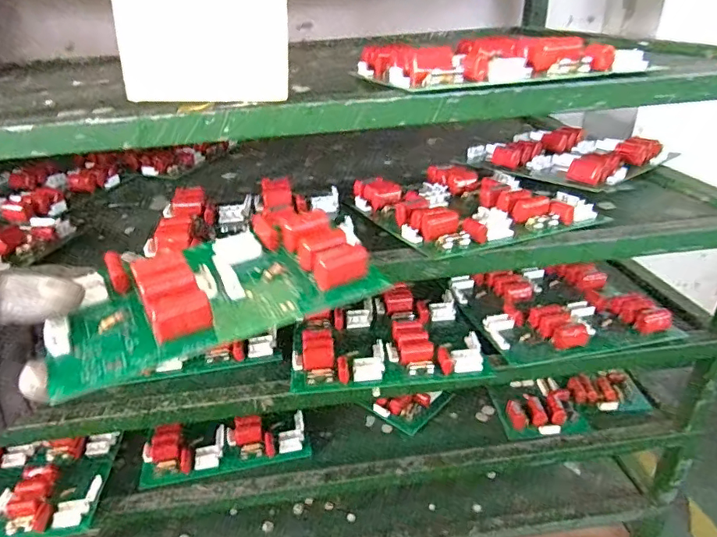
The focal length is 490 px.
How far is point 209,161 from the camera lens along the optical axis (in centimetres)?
66.1

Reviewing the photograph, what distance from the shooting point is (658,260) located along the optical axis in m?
1.06

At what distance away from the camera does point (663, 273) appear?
1.06 meters

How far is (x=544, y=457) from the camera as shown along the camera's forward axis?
0.52 meters

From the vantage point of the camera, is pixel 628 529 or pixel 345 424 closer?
pixel 345 424

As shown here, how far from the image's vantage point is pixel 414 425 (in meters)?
0.56

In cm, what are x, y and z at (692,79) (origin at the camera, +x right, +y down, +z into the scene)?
(22.4, -12.7, 35.0)

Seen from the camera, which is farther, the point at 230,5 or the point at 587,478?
the point at 587,478

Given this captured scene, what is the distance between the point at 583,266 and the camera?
585 millimetres

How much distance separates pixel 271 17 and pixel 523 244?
0.24 metres

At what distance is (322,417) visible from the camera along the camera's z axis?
1.844 ft

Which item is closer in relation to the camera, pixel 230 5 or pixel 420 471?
pixel 230 5

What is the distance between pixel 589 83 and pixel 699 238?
17.5 cm

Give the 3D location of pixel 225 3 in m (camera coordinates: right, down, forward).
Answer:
(-0.078, -0.154, 0.290)

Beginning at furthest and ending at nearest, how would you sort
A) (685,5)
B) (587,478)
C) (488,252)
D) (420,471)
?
(685,5), (587,478), (420,471), (488,252)

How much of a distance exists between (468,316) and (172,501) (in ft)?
1.16

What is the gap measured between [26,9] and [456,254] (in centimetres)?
85.6

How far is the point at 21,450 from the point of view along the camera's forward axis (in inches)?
20.47

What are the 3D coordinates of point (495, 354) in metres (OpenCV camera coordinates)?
(0.127, 0.081, 0.465)

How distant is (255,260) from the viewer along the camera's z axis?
29.2 centimetres

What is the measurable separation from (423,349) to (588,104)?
0.756 feet

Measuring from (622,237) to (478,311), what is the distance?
17.0 cm

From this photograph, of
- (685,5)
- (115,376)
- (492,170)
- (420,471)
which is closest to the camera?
(115,376)
